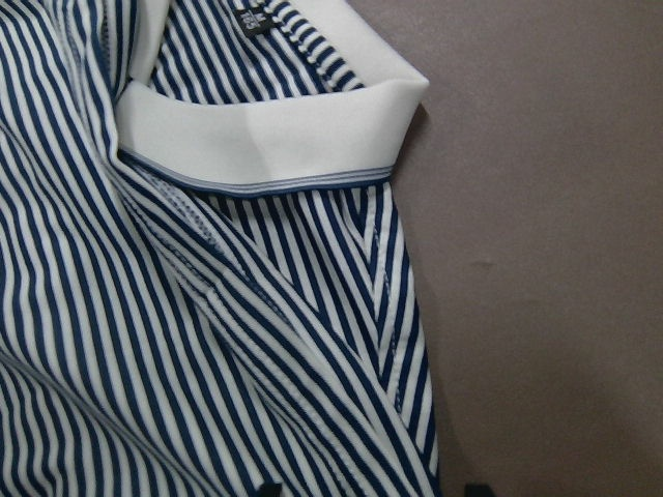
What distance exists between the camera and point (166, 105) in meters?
0.20

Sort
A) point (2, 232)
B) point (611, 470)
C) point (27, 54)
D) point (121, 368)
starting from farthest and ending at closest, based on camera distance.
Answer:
1. point (27, 54)
2. point (2, 232)
3. point (121, 368)
4. point (611, 470)

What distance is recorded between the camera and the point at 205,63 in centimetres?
21.2

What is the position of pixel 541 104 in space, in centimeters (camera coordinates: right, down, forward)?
(8.0, -5.5, 18.3)

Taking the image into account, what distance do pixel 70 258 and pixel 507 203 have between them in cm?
17.5

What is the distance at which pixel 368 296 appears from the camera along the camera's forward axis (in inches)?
6.69

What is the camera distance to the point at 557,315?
0.541 feet

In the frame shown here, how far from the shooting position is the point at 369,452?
0.15 meters

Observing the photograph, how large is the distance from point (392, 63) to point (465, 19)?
4.1cm

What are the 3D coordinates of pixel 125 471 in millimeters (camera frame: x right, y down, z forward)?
(-75, 81, 172)

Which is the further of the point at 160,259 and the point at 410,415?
the point at 160,259

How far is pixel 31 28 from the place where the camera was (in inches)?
9.07

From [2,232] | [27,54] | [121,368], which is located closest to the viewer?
[121,368]

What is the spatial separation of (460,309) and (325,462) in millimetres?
70

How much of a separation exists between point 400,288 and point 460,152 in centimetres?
5.8

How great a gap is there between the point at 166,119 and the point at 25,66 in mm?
85

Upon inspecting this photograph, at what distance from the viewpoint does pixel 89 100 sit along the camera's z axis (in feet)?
0.64

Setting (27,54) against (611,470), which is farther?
(27,54)

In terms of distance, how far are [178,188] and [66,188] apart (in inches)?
2.06

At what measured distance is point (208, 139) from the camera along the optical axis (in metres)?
0.19

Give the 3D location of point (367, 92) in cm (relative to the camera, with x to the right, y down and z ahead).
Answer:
(1.3, -5.8, 17.9)

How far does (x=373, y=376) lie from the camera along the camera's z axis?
0.541ft

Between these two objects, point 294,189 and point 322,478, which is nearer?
point 322,478
